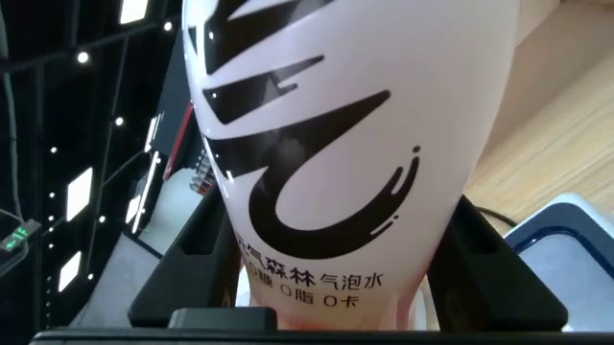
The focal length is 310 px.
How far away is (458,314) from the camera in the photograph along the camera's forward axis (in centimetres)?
8.0

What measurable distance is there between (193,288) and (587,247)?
0.607 ft

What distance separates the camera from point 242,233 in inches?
3.15

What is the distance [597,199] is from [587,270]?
0.117m

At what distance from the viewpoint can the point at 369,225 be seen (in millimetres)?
67

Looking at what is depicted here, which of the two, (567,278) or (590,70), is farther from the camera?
(590,70)

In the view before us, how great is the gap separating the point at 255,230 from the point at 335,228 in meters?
0.020

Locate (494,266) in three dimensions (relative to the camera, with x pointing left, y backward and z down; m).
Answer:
(-0.046, -0.076, 0.023)

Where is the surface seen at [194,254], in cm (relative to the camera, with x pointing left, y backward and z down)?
(3.0, -8.4, 2.2)

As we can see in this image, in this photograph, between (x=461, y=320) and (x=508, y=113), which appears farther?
(x=508, y=113)

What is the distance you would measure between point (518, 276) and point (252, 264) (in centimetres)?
6.6

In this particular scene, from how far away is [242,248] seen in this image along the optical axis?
0.285 feet

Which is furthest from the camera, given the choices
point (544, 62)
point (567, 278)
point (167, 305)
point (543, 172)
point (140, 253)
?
point (140, 253)

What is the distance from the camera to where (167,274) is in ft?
0.249

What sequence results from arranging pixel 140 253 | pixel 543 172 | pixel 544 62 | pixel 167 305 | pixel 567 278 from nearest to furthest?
1. pixel 167 305
2. pixel 567 278
3. pixel 543 172
4. pixel 544 62
5. pixel 140 253

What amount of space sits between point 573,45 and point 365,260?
0.404 meters

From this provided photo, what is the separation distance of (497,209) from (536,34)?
247mm

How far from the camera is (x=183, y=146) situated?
5.902 feet

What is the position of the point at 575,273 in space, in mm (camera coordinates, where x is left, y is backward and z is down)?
(-134, -154, 50)

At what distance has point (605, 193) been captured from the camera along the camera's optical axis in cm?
22.8

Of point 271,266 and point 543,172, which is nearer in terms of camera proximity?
point 271,266

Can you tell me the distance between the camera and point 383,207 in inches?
2.56

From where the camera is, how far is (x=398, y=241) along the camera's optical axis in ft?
0.237
